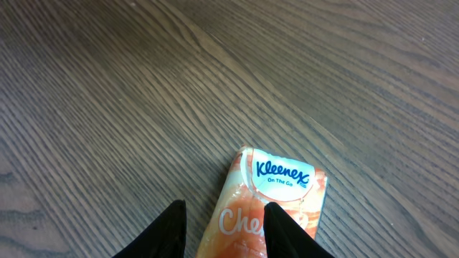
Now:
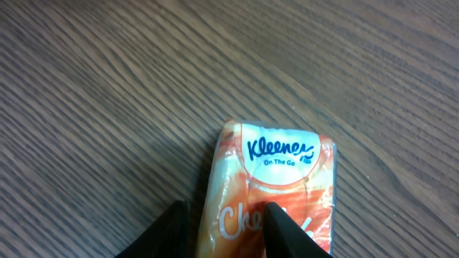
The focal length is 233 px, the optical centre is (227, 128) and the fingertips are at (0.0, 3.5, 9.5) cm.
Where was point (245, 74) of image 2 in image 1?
[287, 124]
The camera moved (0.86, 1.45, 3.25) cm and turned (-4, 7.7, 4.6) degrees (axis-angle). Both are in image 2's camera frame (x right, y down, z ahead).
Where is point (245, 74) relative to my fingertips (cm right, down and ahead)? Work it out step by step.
Same point in image 1: (287, 124)
Lens distortion: small
Corrected for the turn = (287, 124) rotated by (4, -7.7, -4.6) degrees = (254, 105)
Parallax in y = 105 - 74 = 31 px
Pixels from centre = 105 - 128 = -23 px
Depth = (focal length · move down - pixels from centre · move ahead) / parallax = (233 · 1.45 - (-23) · 3.25) / 31 = (337.85 - (-74.75)) / 31 = 412.6 / 31 = 13.3 cm
Right of the camera = (x - centre x) · depth / focal length = (245 - 227) · 13.3 / 233 = 1.0 cm
Down from the camera = (y - centre y) · depth / focal length = (74 - 128) · 13.3 / 233 = -3.1 cm
From the fingertips = (right, down, depth) - fingertips = (1.0, -3.1, 13.3) - (0.0, 3.5, 9.5) = (1.0, -6.6, 3.8) cm
Between the fingers? no
